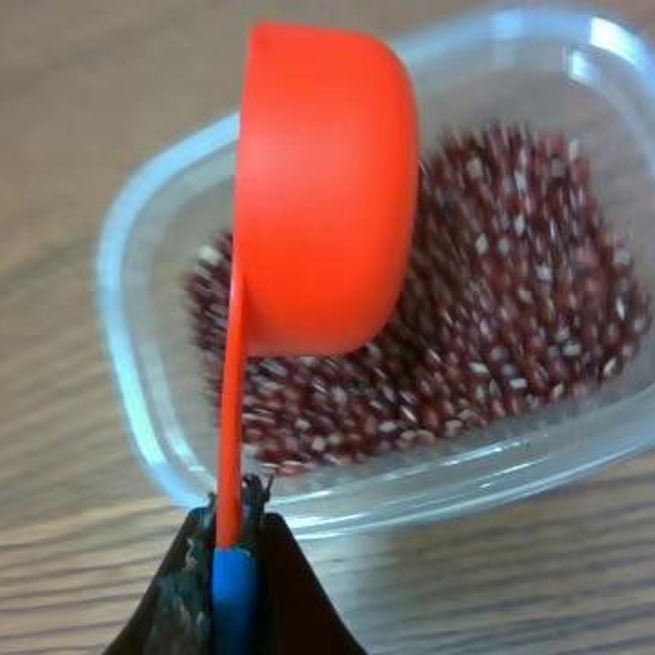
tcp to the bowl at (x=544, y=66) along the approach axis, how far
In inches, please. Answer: approximately 4 inches
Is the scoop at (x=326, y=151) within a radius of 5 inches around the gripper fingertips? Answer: yep
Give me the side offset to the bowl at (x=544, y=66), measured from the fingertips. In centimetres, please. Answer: right 8 centimetres
